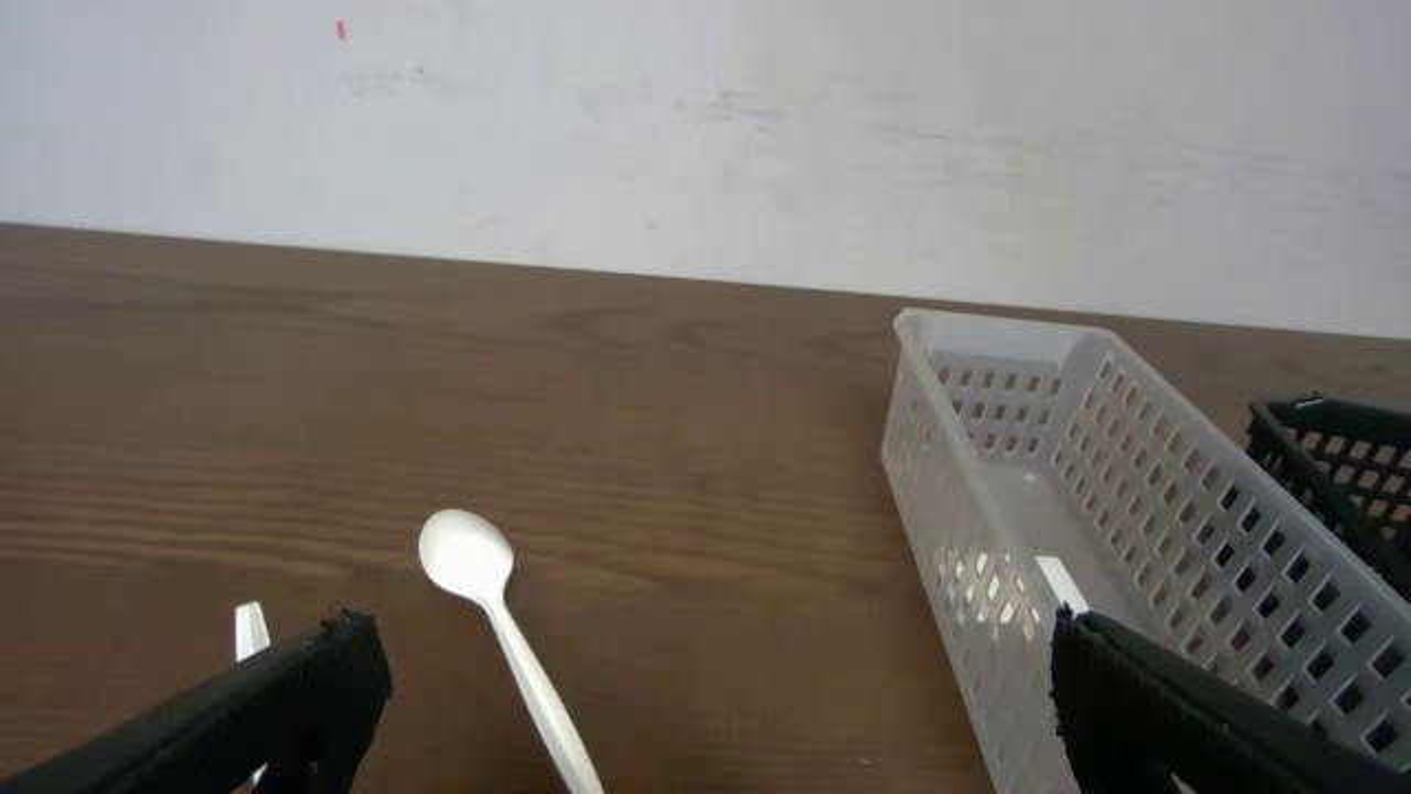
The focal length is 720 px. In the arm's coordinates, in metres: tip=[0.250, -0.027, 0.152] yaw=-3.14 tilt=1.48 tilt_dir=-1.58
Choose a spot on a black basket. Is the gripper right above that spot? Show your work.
Black basket: pixel (1326, 433)
Spot straight below the gripper: below the image
Error right in the image ≈ 0.329 m
Error up in the image ≈ 0.240 m
Image right, in the arm's axes = (cos(yaw), sin(yaw)) = (cos(-3.14), sin(-3.14)) = (-1.000, -0.002)
Image up, in the arm's axes = (-sin(yaw), cos(yaw)) = (0.002, -1.000)
Move = error right * image right + error up * image up = 0.329 * (-1.000, -0.002) + 0.240 * (0.002, -1.000) = (-0.329, -0.241) m
New position = tip + move = (0.250, -0.027) + (-0.329, -0.241) = (-0.079, -0.268) m
Length of the move = sqrt((-0.329)^2 + (-0.241)^2) = 0.408 m
Lined up (within 0.02 m)? 0.408 >= 0.02, so no
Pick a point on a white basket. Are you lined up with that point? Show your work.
White basket: pixel (1054, 459)
Spot straight below the gripper: below the image
Error right in the image ≈ 0.219 m
Error up in the image ≈ 0.276 m
Image right, in the arm's axes = (cos(yaw), sin(yaw)) = (cos(-3.14), sin(-3.14)) = (-1.000, -0.002)
Image up, in the arm's axes = (-sin(yaw), cos(yaw)) = (0.002, -1.000)
Move = error right * image right + error up * image up = 0.219 * (-1.000, -0.002) + 0.276 * (0.002, -1.000) = (-0.218, -0.276) m
New position = tip + move = (0.250, -0.027) + (-0.218, -0.276) = (0.032, -0.303) m
Length of the move = sqrt((-0.218)^2 + (-0.276)^2) = 0.352 m
Lined up (within 0.02 m)? 0.352 >= 0.02, so no
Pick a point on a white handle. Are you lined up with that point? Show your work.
White handle: pixel (545, 706)
Spot straight below the gripper: below the image
Error right in the image ≈ -0.042 m
Error up in the image ≈ 0.104 m
Image right, in the arm's axes = (cos(yaw), sin(yaw)) = (cos(-3.14), sin(-3.14)) = (-1.000, -0.002)
Image up, in the arm's axes = (-sin(yaw), cos(yaw)) = (0.002, -1.000)
Move = error right * image right + error up * image up = -0.042 * (-1.000, -0.002) + 0.104 * (0.002, -1.000) = (0.042, -0.104) m
New position = tip + move = (0.250, -0.027) + (0.042, -0.104) = (0.292, -0.131) m
Length of the move = sqrt(0.042^2 + (-0.104)^2) = 0.112 m
Lined up (within 0.02 m)? 0.112 >= 0.02, so no
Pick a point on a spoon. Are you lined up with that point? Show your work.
Spoon: pixel (468, 554)
Spot straight below the gripper: below the image
Error right in the image ≈ -0.090 m
Error up in the image ≈ 0.173 m
Image right, in the arm's axes = (cos(yaw), sin(yaw)) = (cos(-3.14), sin(-3.14)) = (-1.000, -0.002)
Image up, in the arm's axes = (-sin(yaw), cos(yaw)) = (0.002, -1.000)
Move = error right * image right + error up * image up = -0.090 * (-1.000, -0.002) + 0.173 * (0.002, -1.000) = (0.090, -0.173) m
New position = tip + move = (0.250, -0.027) + (0.090, -0.173) = (0.340, -0.200) m
Length of the move = sqrt(0.090^2 + (-0.173)^2) = 0.195 m
Lined up (within 0.02 m)? 0.195 >= 0.02, so no
